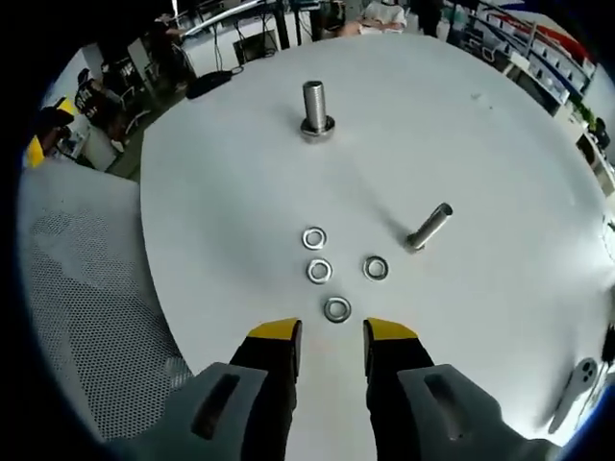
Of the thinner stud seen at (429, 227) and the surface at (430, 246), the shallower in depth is the thinner stud seen at (429, 227).
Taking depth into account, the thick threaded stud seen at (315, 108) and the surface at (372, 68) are 24 centimetres apart.
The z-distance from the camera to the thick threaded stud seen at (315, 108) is 16 centimetres.
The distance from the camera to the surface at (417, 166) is 18 centimetres.
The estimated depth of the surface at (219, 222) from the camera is 17 centimetres.
